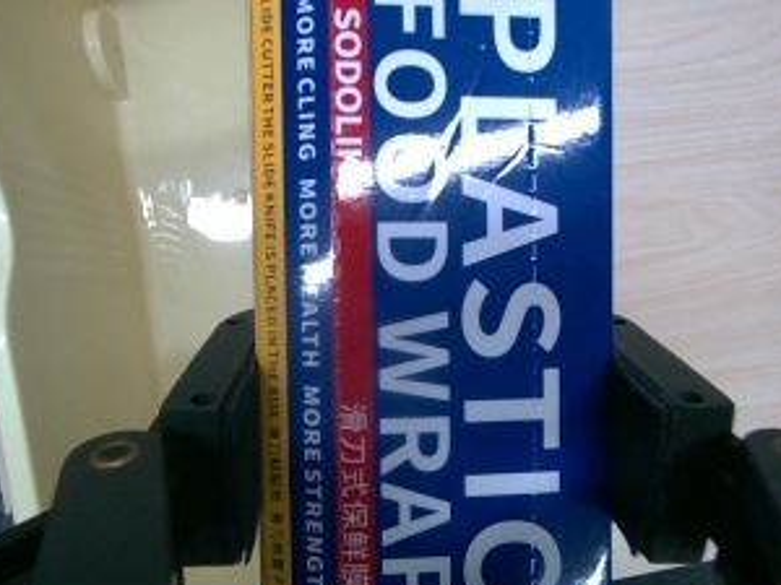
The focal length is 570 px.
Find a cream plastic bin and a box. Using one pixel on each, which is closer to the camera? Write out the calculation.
Cream plastic bin: pixel (84, 94), depth: about 31.4 cm
Box: pixel (433, 100), depth: about 8.0 cm
Comparison: 8.0 < 31.4
Answer: box
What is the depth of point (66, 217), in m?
0.271
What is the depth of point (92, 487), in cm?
6.0
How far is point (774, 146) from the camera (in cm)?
39.7
